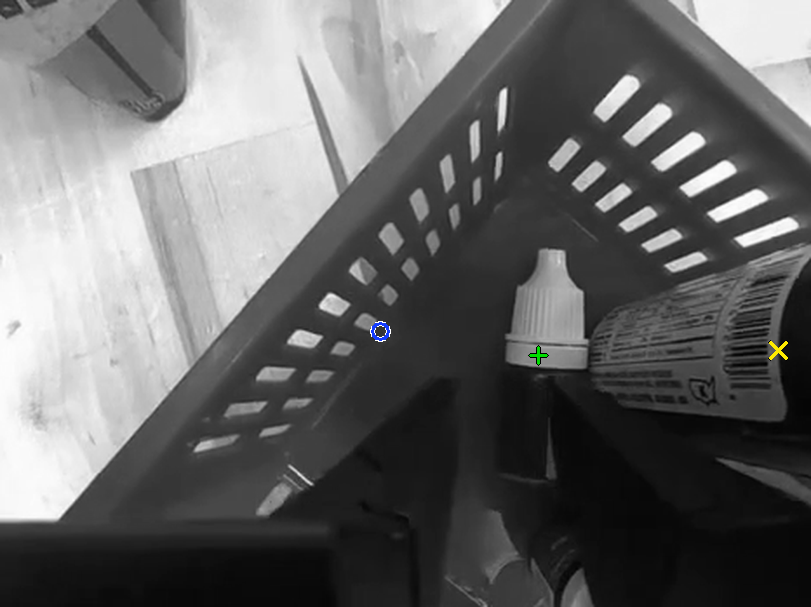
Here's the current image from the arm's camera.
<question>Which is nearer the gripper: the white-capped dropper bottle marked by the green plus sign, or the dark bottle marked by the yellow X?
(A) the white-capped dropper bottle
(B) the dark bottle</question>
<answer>(A)</answer>
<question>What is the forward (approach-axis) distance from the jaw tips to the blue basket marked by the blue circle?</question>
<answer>20 mm</answer>
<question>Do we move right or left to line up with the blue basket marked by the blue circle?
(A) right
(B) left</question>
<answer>(B)</answer>
